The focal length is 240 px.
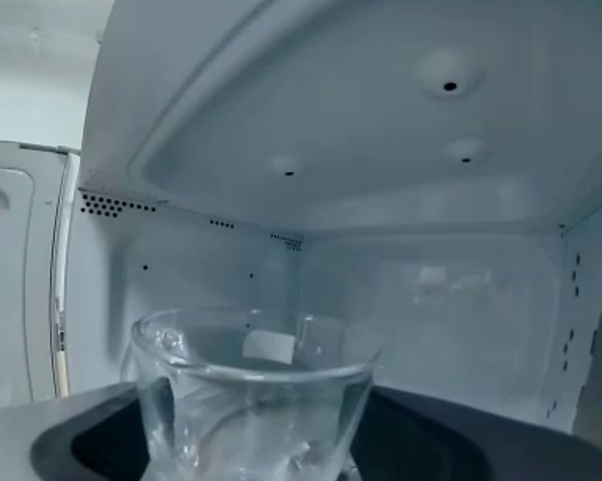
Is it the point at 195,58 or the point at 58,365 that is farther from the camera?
the point at 58,365

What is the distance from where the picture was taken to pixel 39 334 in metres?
0.10

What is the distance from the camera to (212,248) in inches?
9.04

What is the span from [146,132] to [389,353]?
10.71 inches

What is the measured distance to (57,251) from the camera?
11.6cm

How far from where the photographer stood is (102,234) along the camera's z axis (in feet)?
0.46

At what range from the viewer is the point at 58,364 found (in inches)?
4.10

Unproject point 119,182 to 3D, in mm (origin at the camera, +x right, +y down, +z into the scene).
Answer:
(-113, -41, 123)

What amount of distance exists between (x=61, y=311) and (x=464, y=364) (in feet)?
1.11

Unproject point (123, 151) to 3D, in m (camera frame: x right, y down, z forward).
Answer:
(-0.078, -0.043, 0.086)

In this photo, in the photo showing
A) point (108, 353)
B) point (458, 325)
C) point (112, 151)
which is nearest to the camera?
point (112, 151)

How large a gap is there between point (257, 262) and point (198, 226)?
9.3 cm

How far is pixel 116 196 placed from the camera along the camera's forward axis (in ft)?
0.48

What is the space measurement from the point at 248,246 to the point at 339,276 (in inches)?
4.55

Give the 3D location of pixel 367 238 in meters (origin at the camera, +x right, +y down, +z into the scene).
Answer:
(0.076, -0.002, 0.274)

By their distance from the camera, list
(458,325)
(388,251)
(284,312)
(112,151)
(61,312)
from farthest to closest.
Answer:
(284,312) > (388,251) > (458,325) > (61,312) > (112,151)

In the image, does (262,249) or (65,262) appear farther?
(262,249)

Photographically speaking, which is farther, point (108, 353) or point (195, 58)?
point (108, 353)

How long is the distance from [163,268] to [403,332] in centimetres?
24.4

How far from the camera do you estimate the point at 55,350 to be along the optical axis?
105mm

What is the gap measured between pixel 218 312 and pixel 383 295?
0.593 ft

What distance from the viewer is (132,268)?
16.3 centimetres

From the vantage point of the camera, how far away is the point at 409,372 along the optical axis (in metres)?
0.21
